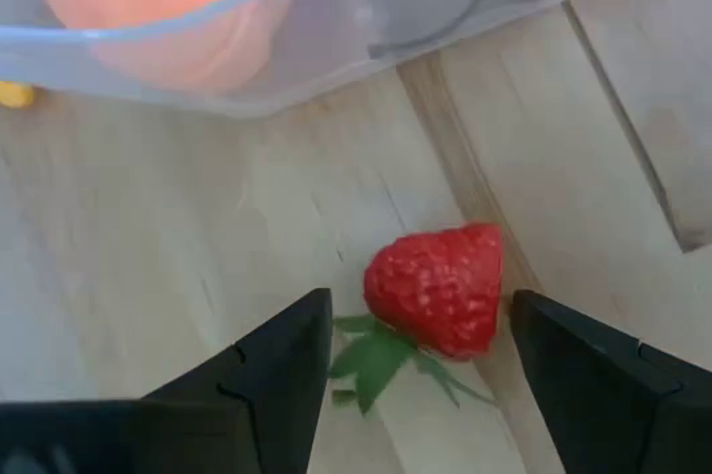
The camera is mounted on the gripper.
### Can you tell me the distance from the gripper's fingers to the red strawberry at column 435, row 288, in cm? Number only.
1.1

